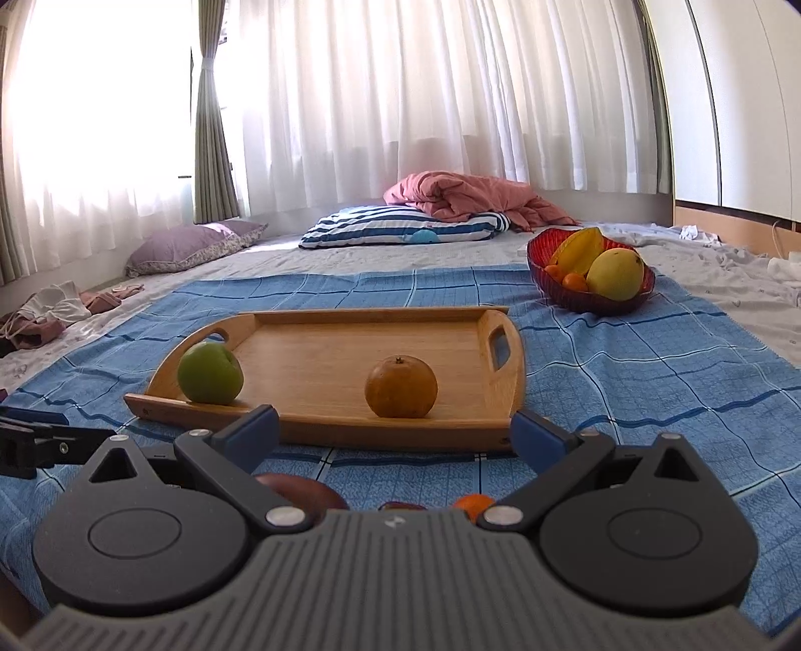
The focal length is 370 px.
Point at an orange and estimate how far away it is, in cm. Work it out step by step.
Position in the image: (401, 387)
Edges: (365, 387), (438, 387)
Span in the image = 438 - 365 = 73 px
Physical span ≈ 5.4 cm
Distance from the camera = focal length · physical span / span in the image = 370 · 5.4 / 73 = 27.4 cm
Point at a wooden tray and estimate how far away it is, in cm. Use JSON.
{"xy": [351, 318], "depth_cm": 49.3}
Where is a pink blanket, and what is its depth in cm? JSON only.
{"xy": [466, 201], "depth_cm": 117.5}
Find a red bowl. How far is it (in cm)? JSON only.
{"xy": [591, 301], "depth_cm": 46.8}
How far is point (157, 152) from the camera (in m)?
1.38
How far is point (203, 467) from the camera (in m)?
0.07
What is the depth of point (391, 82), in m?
1.51
